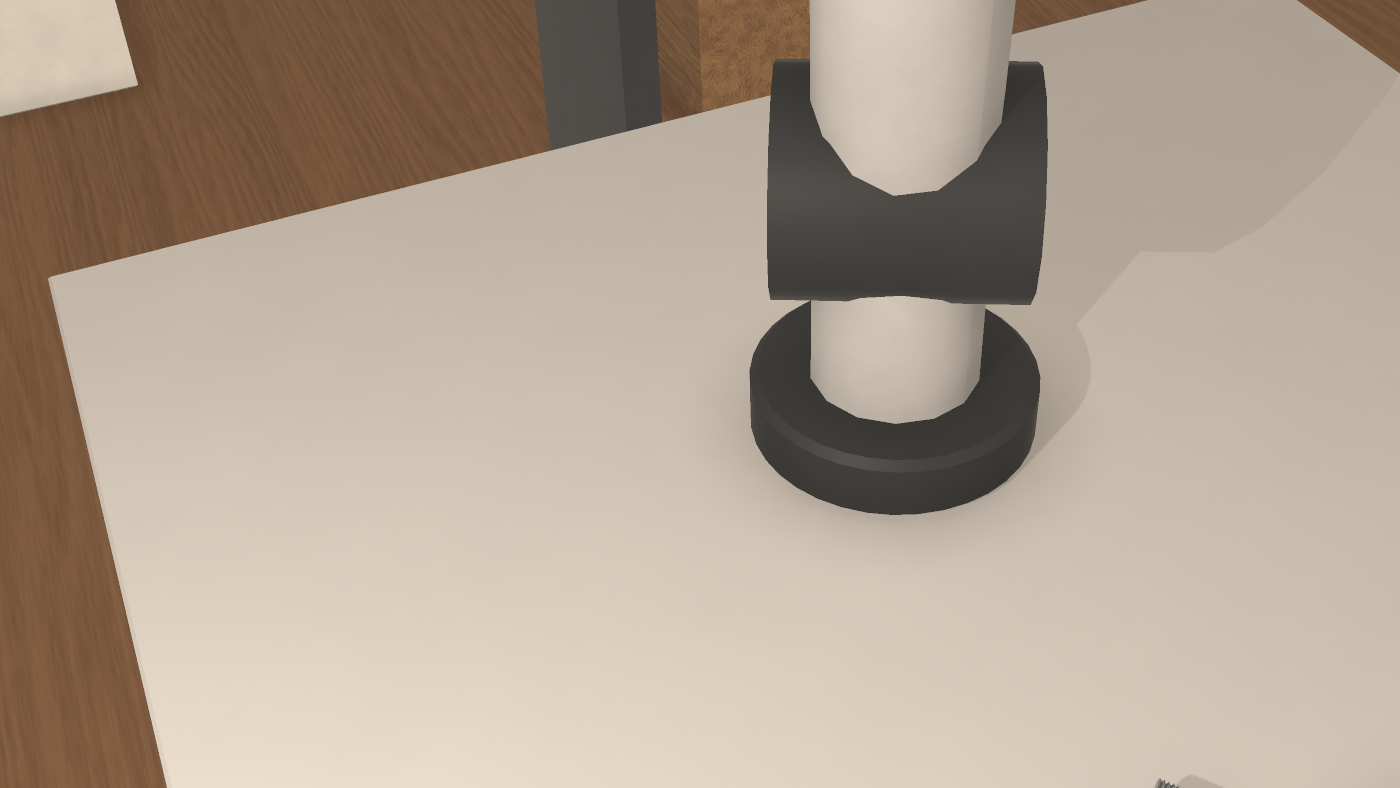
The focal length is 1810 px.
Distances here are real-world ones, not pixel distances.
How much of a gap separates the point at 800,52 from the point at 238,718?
1910 millimetres

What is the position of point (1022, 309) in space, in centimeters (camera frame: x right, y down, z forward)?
(17.1, -4.5, 95.9)

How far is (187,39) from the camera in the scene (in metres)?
2.827

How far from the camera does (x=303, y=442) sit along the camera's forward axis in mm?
899

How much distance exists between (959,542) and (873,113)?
0.711ft

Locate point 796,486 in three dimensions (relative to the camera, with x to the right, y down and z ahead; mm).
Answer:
(46, 44, 856)

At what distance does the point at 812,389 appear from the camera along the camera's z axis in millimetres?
862

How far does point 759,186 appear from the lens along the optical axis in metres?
1.054

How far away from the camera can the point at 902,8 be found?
67.2cm

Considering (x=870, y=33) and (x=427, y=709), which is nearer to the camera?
(x=870, y=33)

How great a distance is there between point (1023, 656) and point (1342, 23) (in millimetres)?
2238

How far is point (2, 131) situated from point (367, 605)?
207.8 cm

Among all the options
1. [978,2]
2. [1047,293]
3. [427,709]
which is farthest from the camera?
[1047,293]

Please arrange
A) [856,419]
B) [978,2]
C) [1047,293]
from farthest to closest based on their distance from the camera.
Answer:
[1047,293]
[856,419]
[978,2]

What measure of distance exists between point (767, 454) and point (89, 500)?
137.9 cm

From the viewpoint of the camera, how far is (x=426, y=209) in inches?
41.28

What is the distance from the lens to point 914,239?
2.491 feet

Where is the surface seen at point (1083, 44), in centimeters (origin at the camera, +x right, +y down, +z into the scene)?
(24.6, -22.5, 116.4)

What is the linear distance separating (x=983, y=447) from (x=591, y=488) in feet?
0.612

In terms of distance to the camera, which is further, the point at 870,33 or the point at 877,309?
the point at 877,309

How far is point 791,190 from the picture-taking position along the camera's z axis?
0.755 metres

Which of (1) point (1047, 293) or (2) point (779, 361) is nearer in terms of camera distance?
(2) point (779, 361)

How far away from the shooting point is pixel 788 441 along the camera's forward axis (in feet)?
2.765
